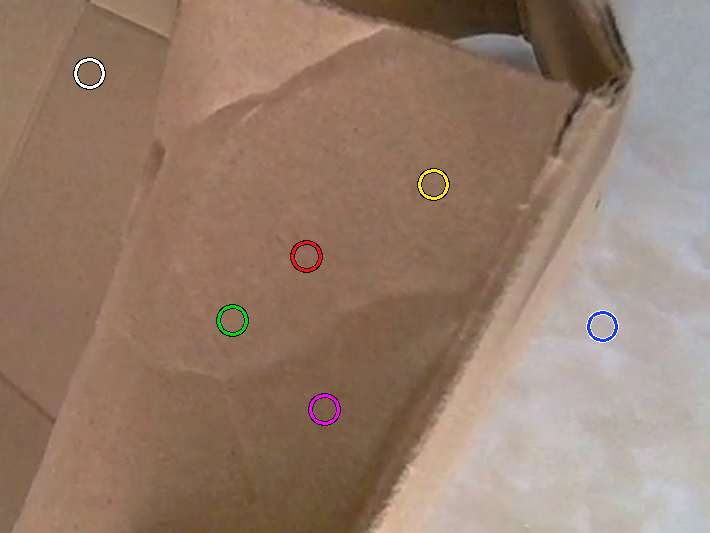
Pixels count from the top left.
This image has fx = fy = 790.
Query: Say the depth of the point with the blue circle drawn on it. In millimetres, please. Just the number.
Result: 212
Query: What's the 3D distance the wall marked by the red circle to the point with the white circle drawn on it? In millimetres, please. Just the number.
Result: 232
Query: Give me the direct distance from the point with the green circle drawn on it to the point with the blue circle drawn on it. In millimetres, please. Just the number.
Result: 149
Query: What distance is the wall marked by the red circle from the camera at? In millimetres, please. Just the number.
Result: 81
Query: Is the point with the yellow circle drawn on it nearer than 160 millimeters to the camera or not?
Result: yes
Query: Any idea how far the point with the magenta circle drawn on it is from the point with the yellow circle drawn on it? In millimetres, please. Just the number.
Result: 25
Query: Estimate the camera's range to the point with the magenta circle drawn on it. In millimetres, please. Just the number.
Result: 79
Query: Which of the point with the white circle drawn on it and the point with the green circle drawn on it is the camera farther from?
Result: point with the white circle drawn on it
